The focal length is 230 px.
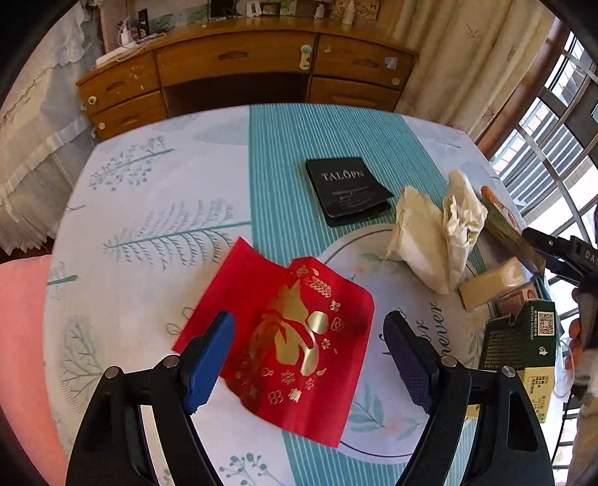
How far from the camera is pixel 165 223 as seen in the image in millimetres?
159

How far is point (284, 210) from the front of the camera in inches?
7.01

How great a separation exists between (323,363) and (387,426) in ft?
0.254

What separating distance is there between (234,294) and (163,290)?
54mm

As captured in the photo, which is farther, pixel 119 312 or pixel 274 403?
pixel 119 312

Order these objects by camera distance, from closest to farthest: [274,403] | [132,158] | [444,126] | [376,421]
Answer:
1. [274,403]
2. [376,421]
3. [132,158]
4. [444,126]

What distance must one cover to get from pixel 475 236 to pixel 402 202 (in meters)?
0.059

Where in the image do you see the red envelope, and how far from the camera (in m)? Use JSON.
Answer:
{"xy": [284, 337], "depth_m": 0.107}

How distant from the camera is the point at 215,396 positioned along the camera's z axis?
0.113 meters

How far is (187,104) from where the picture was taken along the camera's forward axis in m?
0.561

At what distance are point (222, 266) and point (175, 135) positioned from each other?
0.186 metres

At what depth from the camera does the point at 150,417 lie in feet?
0.313

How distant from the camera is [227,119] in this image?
0.227 meters

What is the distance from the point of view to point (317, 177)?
18.9 cm

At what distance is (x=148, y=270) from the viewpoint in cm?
14.1

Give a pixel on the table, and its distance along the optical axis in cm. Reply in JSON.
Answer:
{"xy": [150, 194], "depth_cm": 16.9}

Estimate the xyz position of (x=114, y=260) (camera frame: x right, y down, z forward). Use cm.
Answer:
(-15.9, 0.5, 13.8)

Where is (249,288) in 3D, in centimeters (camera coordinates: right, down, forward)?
(-3.9, 2.3, 14.6)

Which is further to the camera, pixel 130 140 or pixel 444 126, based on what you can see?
pixel 444 126
